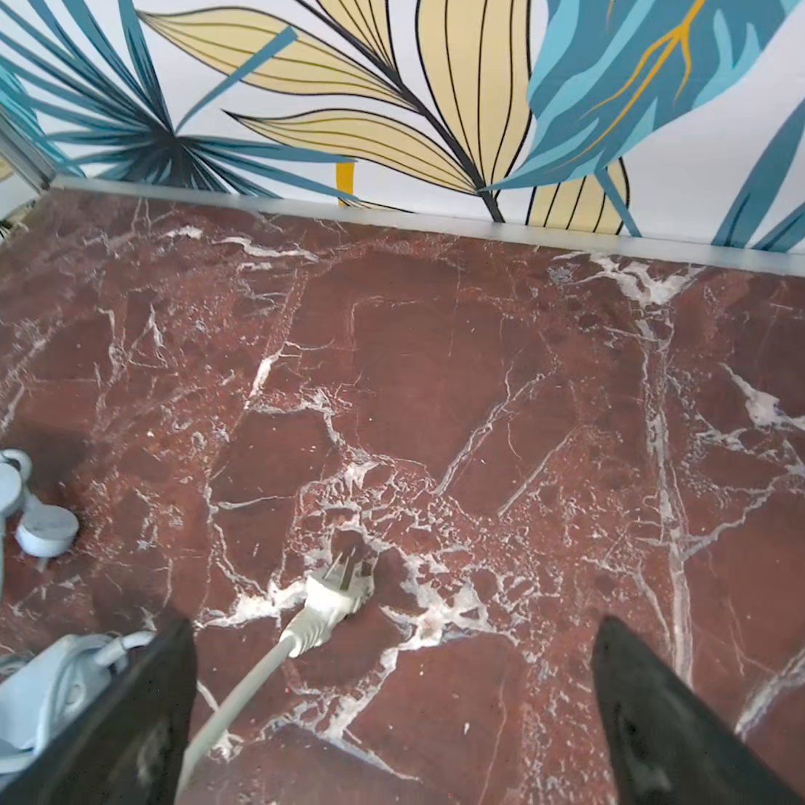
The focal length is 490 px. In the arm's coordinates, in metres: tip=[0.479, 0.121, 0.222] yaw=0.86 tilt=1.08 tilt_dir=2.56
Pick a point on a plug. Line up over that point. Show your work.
Plug: pixel (336, 591)
Where the gripper would land: (481, 693)
Offset right in the image ≈ -0.080 m
Offset up in the image ≈ 0.049 m
Image right, in the arm's axes = (cos(yaw), sin(yaw)) = (cos(0.86), sin(0.86)) = (0.652, 0.758)
Image up, in the arm's axes = (-sin(yaw), cos(yaw)) = (-0.758, 0.652)
Move = offset right · image right + offset up · image up = -0.080 · (0.652, 0.758) + 0.049 · (-0.758, 0.652) = (-0.089, -0.029) m
Goal = tip + move = (0.479, 0.121) + (-0.089, -0.029) = (0.390, 0.092) m
Distance to move = √((-0.089)² + (-0.029)²) = 0.094 m
Lined up to begin with (within 0.02 m)? 0.094 ≥ 0.02, so no
